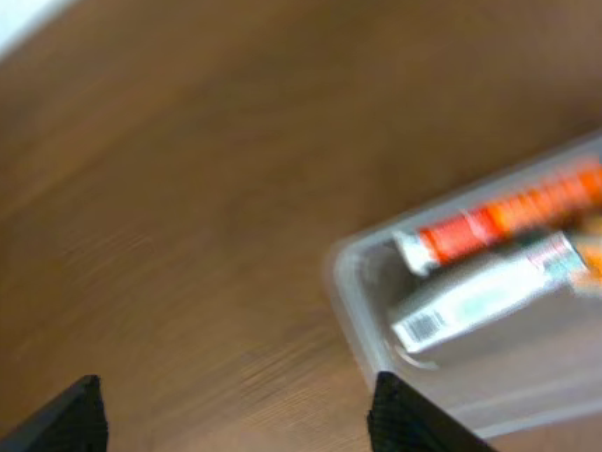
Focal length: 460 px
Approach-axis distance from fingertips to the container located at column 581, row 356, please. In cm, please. approx. 18.6 cm
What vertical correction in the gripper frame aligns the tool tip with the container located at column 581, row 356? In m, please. down 0.149 m
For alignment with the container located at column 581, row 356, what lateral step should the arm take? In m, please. right 0.247 m
